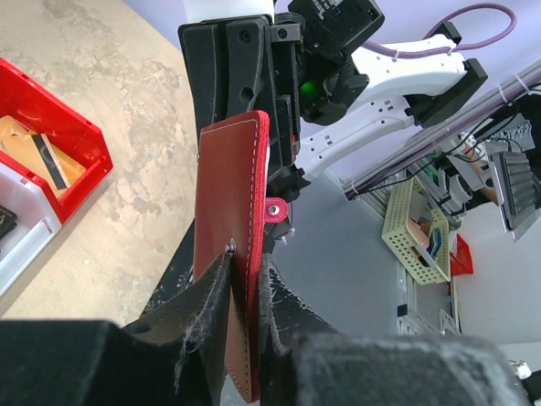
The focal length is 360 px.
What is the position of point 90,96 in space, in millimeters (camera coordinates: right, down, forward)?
(-297, -175, 575)

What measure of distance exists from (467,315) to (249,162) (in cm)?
336.0

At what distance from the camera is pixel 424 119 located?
523mm

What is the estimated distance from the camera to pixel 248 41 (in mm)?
210

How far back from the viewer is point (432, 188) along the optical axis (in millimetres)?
1396

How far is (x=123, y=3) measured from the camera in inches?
29.17

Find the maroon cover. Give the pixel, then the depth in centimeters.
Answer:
[235, 218], 14.5 centimeters

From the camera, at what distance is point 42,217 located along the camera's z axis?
0.40m

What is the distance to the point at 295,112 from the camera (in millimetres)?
252

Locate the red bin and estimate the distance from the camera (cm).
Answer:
[92, 154], 48.9 cm

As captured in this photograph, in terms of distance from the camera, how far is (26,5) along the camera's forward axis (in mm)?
576

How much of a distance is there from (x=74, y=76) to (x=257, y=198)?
579mm

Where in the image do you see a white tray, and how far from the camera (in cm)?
(19, 240), 40.4 cm

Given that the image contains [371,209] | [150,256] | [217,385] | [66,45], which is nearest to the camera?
[217,385]

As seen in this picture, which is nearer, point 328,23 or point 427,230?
point 328,23

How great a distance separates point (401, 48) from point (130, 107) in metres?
0.45

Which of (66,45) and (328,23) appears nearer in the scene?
(328,23)

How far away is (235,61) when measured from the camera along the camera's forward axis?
21.3 cm

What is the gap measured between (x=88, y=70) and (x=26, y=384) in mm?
681

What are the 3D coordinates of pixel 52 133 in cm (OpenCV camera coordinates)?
(-29.8, -9.4, 47.8)
